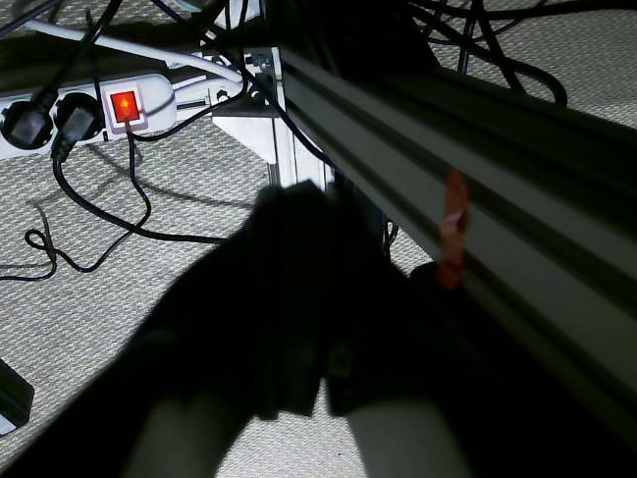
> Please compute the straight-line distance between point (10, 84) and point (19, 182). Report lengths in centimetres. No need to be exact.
11
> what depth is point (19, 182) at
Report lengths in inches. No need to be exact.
21
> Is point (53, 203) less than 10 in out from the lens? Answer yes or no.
No
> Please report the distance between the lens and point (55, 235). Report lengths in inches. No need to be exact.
22
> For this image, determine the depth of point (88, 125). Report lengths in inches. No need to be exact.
18
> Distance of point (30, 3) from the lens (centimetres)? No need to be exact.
46
